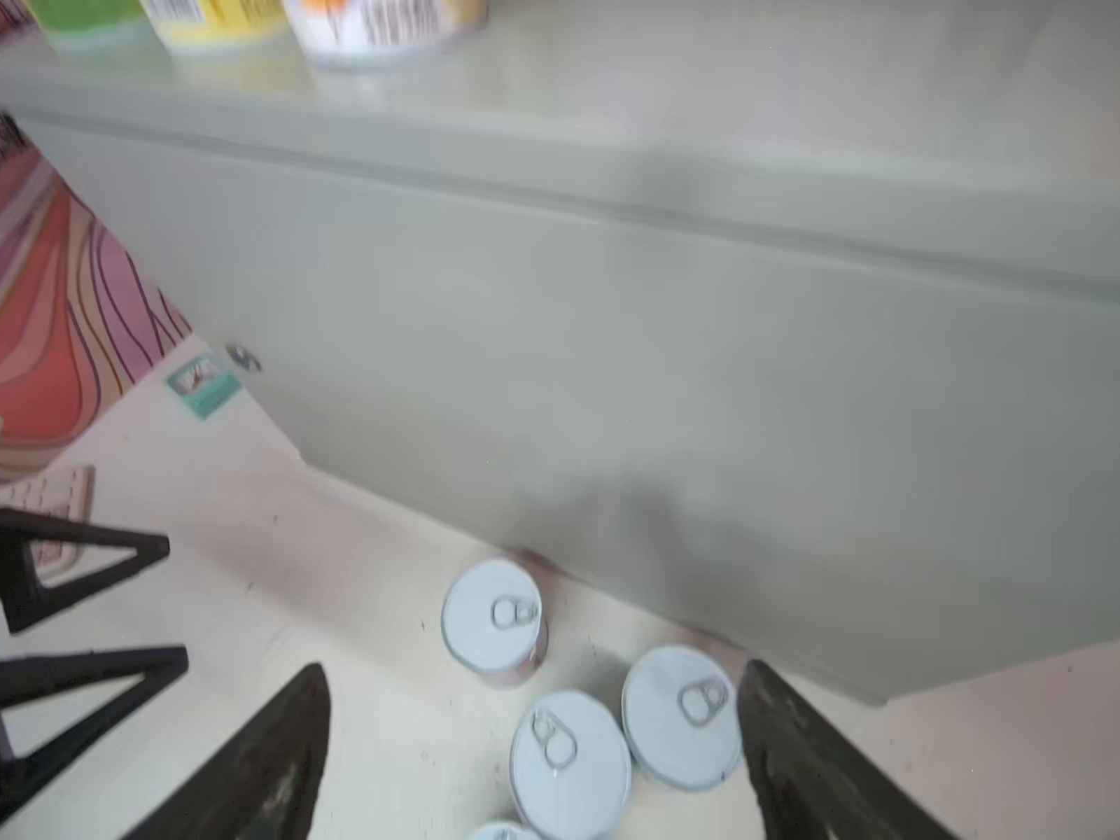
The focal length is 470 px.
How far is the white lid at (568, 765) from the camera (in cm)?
28.4
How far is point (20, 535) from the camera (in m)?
0.249
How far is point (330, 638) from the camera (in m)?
0.403
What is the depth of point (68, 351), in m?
0.586
